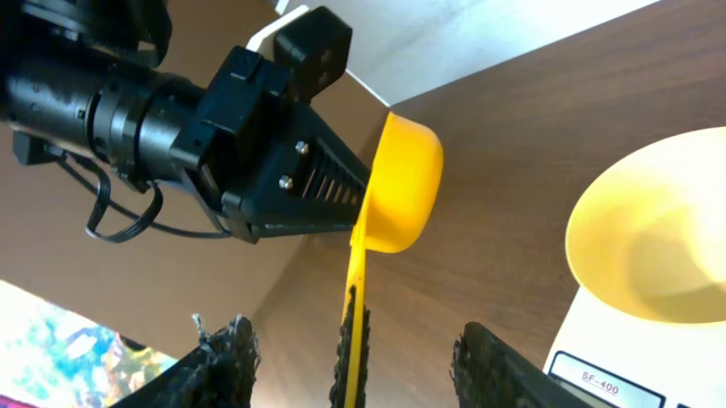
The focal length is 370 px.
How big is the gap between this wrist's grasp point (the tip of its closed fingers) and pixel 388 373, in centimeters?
36.6

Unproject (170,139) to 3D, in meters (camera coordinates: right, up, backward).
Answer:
(-0.089, 0.030, -0.172)

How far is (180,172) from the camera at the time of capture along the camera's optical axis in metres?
0.15

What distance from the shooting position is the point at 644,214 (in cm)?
24.7

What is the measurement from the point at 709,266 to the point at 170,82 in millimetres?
311

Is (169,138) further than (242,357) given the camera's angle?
Yes

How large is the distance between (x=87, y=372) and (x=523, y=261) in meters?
2.38

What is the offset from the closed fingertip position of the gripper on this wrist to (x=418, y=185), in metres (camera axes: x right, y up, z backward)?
(0.024, 0.042, -0.056)

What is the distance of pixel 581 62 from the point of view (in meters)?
0.47

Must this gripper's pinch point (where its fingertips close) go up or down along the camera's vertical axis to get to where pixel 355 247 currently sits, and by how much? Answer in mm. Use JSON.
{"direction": "up", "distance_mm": 19}

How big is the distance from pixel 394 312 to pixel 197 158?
15.13 inches

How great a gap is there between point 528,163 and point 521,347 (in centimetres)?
22.4

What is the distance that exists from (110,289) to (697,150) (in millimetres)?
924

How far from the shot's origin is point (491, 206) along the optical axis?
17.66 inches

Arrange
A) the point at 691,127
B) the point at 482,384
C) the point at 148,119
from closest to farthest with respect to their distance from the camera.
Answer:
the point at 482,384 → the point at 148,119 → the point at 691,127

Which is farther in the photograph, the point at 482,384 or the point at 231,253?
the point at 231,253

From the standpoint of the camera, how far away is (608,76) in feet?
1.38

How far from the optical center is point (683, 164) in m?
0.22

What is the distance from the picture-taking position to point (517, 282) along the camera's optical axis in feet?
1.17

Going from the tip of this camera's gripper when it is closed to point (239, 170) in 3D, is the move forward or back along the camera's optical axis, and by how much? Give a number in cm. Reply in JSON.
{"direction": "forward", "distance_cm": 8.1}

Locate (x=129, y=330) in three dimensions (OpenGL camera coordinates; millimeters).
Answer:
(-486, -268, -771)

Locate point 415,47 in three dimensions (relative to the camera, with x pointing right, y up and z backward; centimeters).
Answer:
(11.2, 31.3, -73.5)

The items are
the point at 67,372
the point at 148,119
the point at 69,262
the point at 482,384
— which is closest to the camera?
the point at 482,384

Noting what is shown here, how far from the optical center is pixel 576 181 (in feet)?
1.21

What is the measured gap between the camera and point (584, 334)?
256 mm

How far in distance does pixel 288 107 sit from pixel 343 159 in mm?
38

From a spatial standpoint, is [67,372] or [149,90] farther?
[67,372]
